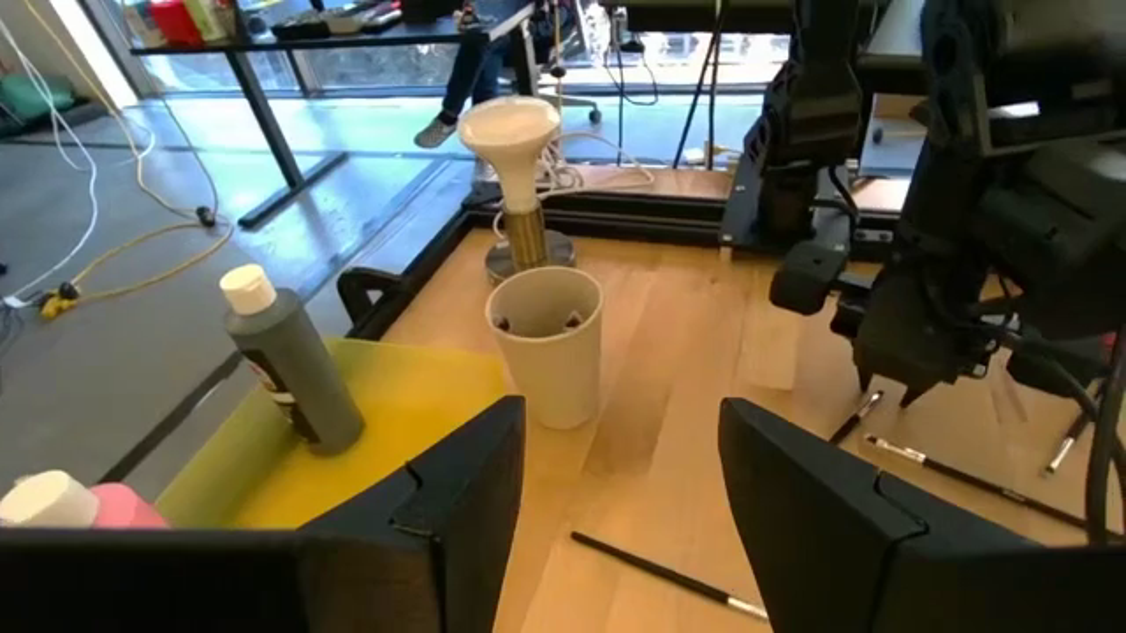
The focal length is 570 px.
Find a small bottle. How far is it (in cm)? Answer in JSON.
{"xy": [271, 331], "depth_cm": 37.2}
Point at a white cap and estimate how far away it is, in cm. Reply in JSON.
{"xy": [248, 289], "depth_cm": 36.2}
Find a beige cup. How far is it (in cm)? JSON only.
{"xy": [546, 305], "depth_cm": 43.7}
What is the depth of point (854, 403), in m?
0.435
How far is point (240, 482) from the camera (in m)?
0.422
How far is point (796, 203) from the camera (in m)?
0.552
